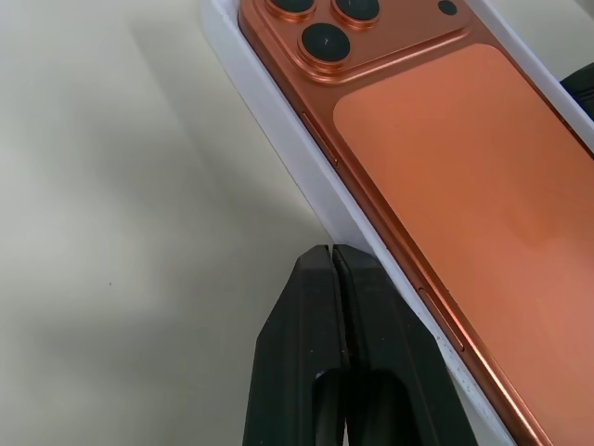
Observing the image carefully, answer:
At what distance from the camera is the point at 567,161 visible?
104 millimetres

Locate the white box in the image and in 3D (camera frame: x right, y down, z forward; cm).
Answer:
(277, 149), at (-0.5, -2.2, 10.5)

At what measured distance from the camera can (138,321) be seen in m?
0.09

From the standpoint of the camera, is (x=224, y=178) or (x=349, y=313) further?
(x=224, y=178)

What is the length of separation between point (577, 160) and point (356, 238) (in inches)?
2.84

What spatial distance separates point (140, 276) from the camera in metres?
0.09

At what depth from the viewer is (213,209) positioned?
104mm

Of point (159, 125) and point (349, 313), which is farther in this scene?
point (159, 125)

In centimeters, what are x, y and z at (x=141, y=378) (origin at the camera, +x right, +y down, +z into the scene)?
(-3.7, 3.7, 8.6)

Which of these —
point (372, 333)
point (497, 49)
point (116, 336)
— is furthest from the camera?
point (497, 49)

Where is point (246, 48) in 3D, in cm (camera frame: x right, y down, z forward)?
(-1.4, -4.8, 9.9)

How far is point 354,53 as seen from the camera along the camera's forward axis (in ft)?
0.32

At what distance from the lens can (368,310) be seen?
0.07 metres

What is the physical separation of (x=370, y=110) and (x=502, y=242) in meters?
0.05

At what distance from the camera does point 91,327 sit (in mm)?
88

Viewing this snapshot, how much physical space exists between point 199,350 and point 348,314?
0.04 metres

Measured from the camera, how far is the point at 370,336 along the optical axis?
61 millimetres

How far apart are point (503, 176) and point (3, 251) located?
0.429ft
